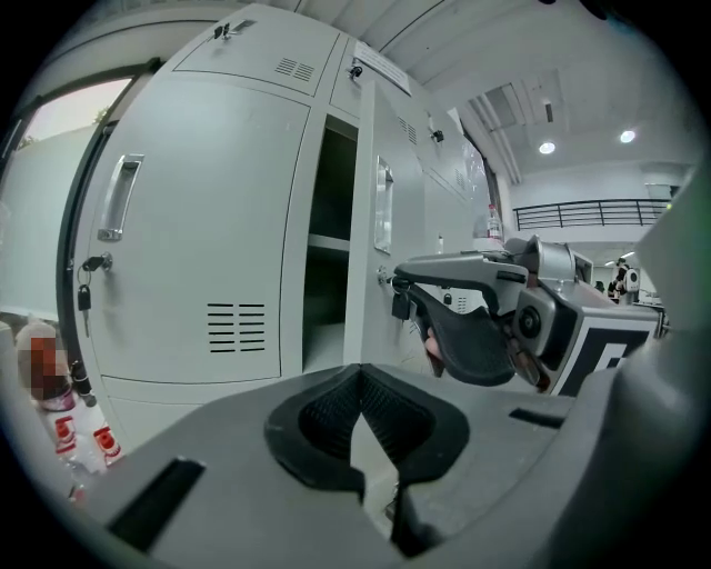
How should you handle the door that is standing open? Swing it gently on its hinges
Report the depth value at pixel <414, 273>. Round it. 14 cm
whats closer to the camera the small metal key located at <401, 303> or the point located at <330, 239> the small metal key
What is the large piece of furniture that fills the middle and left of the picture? A grey metal locker cabinet
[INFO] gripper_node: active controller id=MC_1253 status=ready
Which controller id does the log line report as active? The active controller id is MC_1253.
Could you estimate how far pixel <477, 317> is from the camera? Round it. 11 cm
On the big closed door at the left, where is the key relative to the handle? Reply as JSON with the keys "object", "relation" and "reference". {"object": "key", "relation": "under", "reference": "handle"}
Camera distance of pixel <209, 210>? Round it. 14 cm
